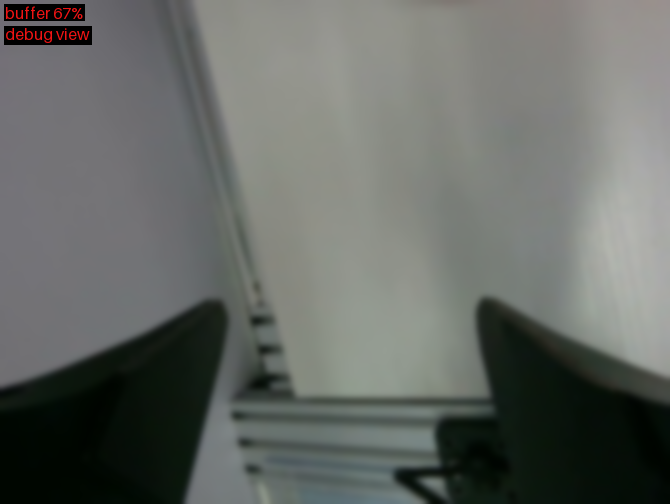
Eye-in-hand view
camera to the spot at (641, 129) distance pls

23.9 cm

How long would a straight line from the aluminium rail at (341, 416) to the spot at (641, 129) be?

30.3 cm

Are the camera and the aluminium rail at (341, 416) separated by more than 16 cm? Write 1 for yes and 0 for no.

1

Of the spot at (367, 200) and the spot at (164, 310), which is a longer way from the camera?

the spot at (164, 310)

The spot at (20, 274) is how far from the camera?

29.1 cm

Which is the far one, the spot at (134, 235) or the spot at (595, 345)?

the spot at (134, 235)

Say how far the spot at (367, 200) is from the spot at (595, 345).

18.0 cm

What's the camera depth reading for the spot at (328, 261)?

35.0 cm

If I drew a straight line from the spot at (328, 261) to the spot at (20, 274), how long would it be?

20.9 cm

